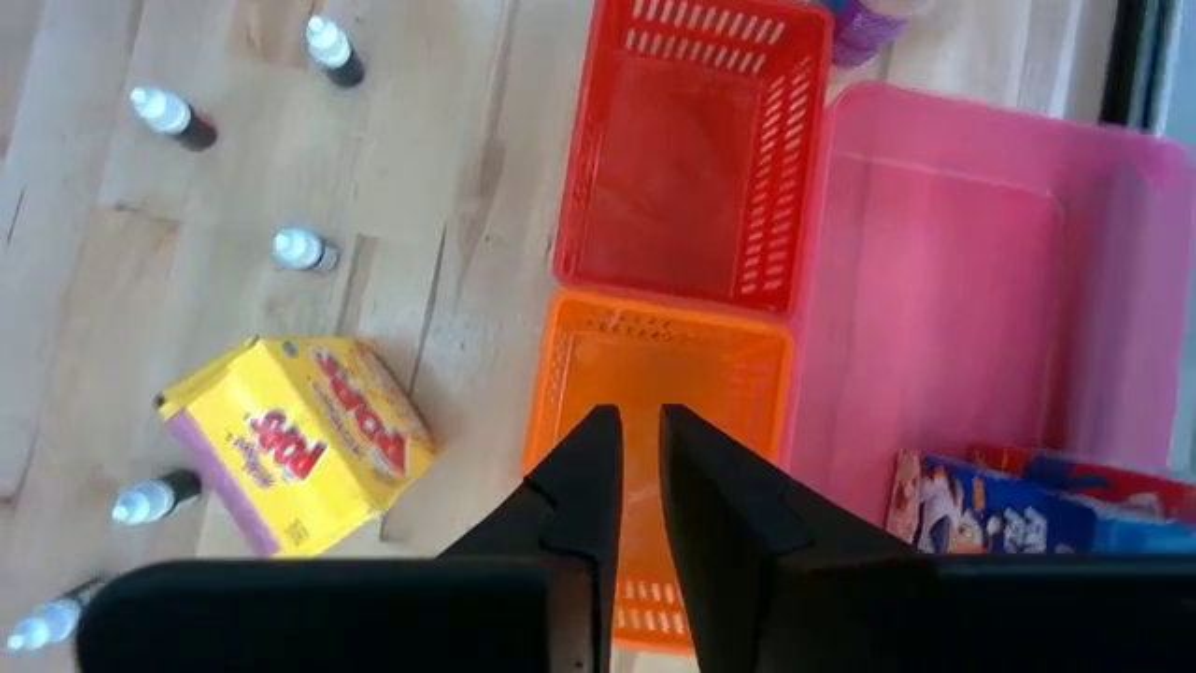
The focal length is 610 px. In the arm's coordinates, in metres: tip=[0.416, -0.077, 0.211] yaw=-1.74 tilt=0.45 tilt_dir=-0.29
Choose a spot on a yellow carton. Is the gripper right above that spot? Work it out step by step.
Yellow carton: pixel (299, 440)
Going straight down, the gripper lands at: (592, 404)
Gap right in the picture ≈ -0.100 m
Gap up in the picture ≈ -0.008 m
Picture right, in the arm's axes = (cos(yaw), sin(yaw)) = (cos(-1.74), sin(-1.74)) = (-0.168, -0.986)
Picture up, in the arm's axes = (-sin(yaw), cos(yaw)) = (0.986, -0.168)
Move = gap right × picture right + gap up × picture up = -0.100 × (-0.168, -0.986) + (-0.008) × (0.986, -0.168) = (0.009, 0.100) m
Goal = tip + move = (0.416, -0.077) + (0.009, 0.100) = (0.425, 0.023) m
Length of the move = √(0.009² + 0.100²) = 0.100 m
Lined up (within 0.02 m)? 0.100 ≥ 0.02, so no
